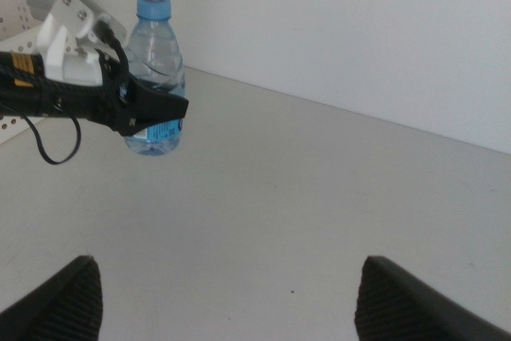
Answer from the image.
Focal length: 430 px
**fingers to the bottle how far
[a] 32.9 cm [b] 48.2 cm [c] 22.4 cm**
[a]

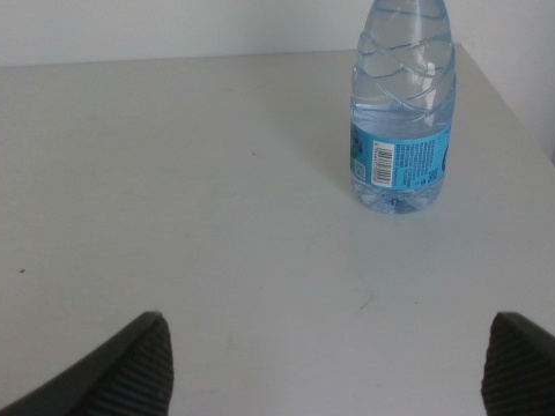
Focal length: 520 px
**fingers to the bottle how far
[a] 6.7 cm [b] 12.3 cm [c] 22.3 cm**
[c]

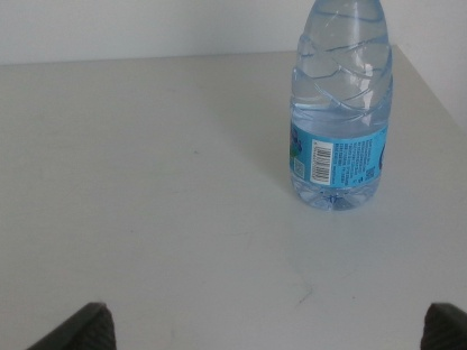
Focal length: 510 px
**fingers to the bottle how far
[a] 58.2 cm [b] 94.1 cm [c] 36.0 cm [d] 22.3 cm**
[d]

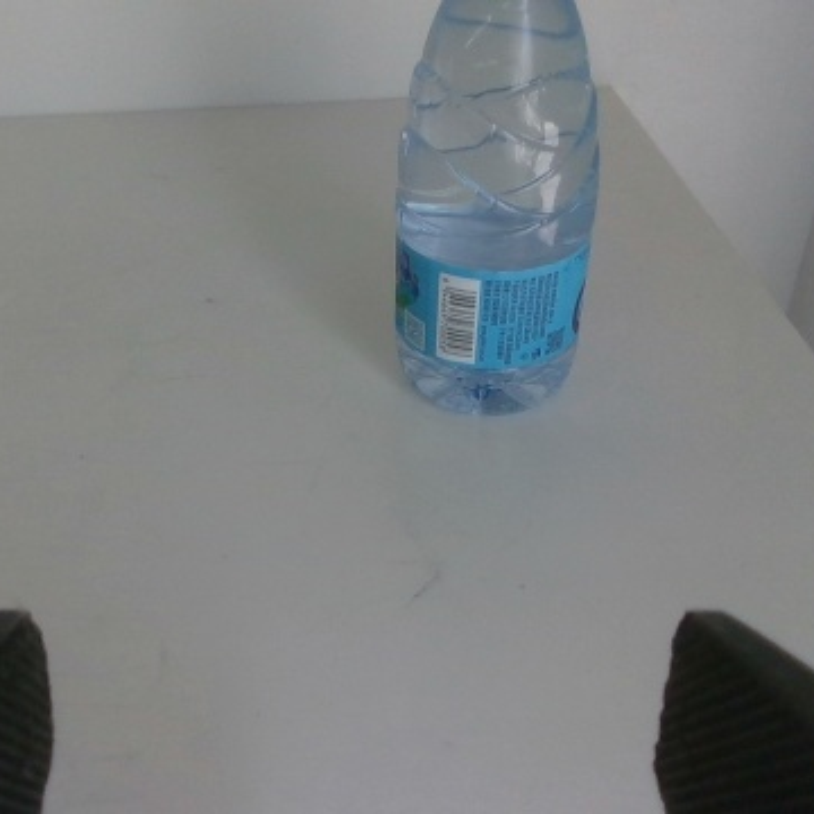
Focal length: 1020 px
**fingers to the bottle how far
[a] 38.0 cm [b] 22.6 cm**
[b]

